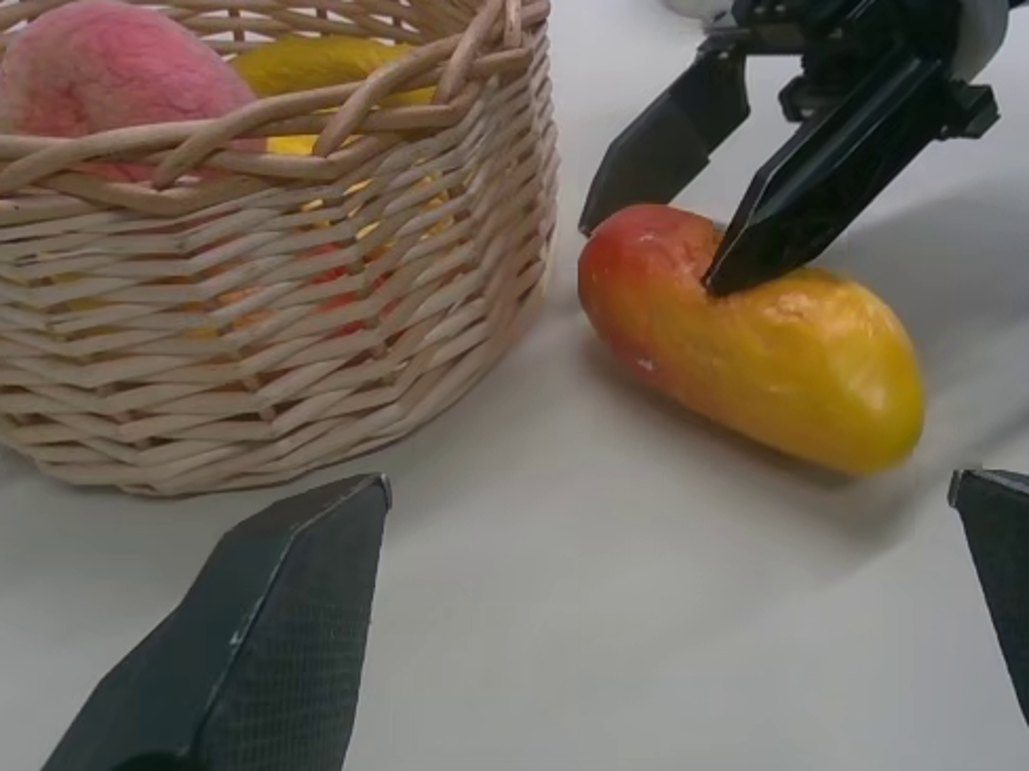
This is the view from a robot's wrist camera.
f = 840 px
### If the hand sits mid-frame, which side of it, left or right, has less room to spare because of the basket @ column 243, row 319?
A. left B. right
A. left

### Sweeping sideways from the photo's centre, which direction gets you to the edge without ever passing the mango, left or right?
A. right B. left
B. left

